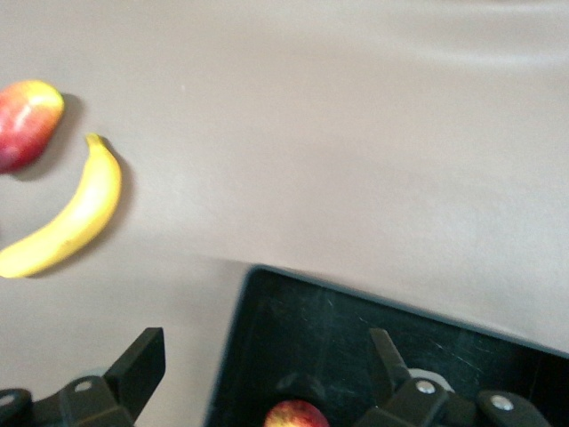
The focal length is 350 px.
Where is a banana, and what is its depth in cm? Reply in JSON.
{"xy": [87, 213], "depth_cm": 36.4}
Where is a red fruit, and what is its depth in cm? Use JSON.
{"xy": [30, 102], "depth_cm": 36.6}
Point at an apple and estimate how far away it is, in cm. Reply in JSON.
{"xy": [289, 413], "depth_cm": 32.9}
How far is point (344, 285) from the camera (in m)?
0.376
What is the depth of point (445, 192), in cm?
37.3
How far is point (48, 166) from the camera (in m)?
0.409
